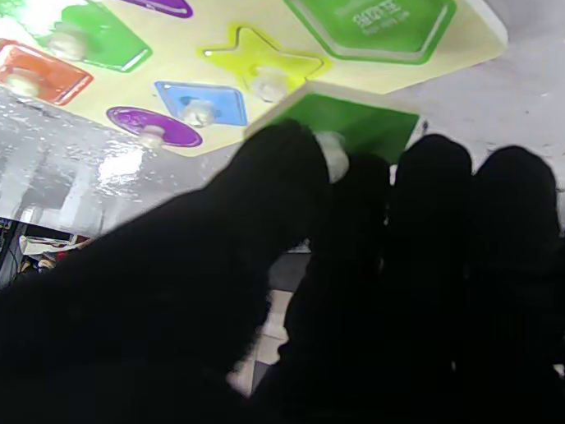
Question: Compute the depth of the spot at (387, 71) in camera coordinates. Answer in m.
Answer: 0.158 meters, roughly.

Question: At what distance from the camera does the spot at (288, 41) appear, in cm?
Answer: The spot at (288, 41) sits about 15.6 centimeters away.

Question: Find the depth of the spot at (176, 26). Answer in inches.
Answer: It's about 6.4 inches away.

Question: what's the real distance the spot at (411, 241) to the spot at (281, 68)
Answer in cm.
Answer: The distance is about 9.8 centimeters.

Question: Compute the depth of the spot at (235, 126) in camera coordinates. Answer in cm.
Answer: 23.8 centimeters, roughly.

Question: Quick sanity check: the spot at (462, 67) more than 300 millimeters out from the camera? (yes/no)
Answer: no

